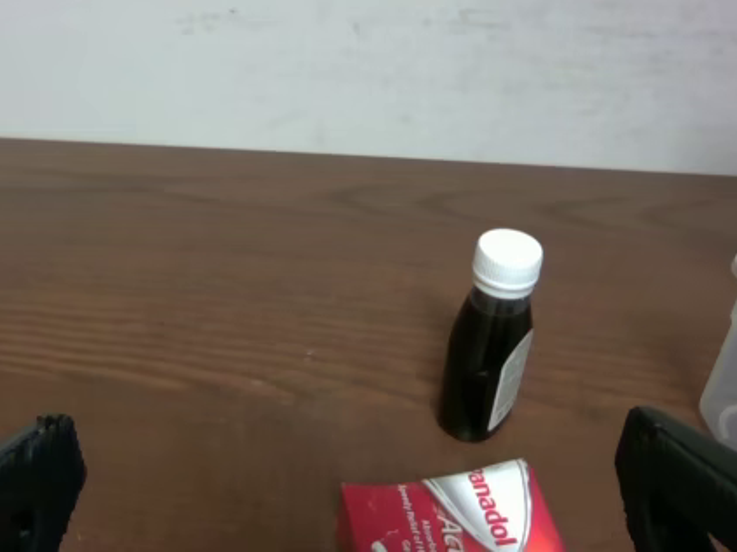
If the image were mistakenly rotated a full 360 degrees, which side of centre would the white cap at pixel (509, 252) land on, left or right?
right

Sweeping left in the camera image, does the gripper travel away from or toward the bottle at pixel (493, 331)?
away from

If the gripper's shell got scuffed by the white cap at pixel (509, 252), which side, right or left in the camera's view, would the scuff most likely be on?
right

